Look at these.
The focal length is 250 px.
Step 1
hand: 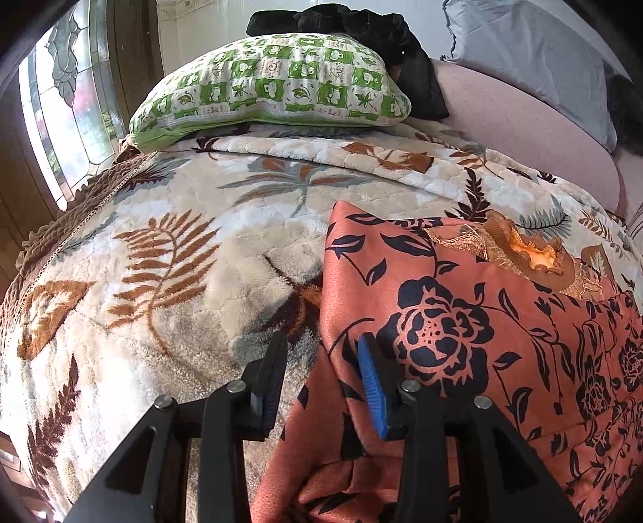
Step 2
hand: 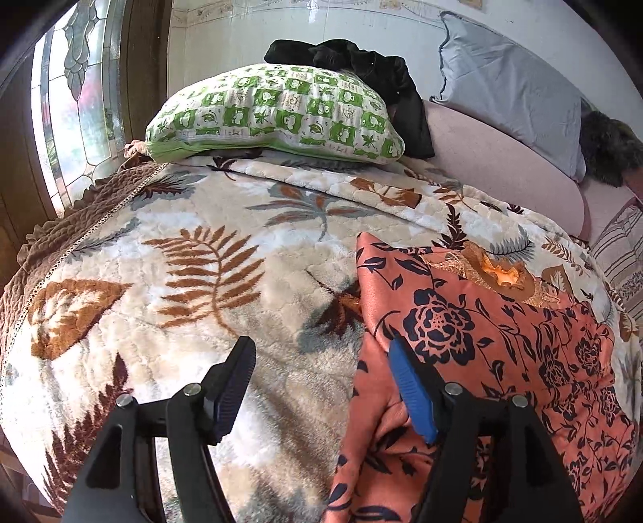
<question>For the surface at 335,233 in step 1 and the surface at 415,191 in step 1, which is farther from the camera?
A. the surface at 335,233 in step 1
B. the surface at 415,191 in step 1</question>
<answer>B.</answer>
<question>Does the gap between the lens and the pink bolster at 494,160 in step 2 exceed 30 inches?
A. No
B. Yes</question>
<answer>A.</answer>
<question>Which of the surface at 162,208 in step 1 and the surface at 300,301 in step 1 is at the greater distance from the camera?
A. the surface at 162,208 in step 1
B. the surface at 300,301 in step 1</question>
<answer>A.</answer>
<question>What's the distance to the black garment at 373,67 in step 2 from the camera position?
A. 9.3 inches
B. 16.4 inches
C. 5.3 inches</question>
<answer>B.</answer>
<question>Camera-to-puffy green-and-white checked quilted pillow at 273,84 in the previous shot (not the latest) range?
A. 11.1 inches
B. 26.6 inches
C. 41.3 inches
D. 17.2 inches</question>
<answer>A.</answer>
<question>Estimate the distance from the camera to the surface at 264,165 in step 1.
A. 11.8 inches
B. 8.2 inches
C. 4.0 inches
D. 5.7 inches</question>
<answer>A.</answer>
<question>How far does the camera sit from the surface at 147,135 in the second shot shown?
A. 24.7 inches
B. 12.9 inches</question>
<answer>B.</answer>
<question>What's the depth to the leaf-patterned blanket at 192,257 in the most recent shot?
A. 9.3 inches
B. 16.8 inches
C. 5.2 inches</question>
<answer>A.</answer>
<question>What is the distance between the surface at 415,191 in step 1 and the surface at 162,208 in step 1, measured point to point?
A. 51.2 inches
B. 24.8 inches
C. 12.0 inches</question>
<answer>C.</answer>
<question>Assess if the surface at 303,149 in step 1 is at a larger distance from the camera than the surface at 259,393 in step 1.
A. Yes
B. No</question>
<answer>A.</answer>
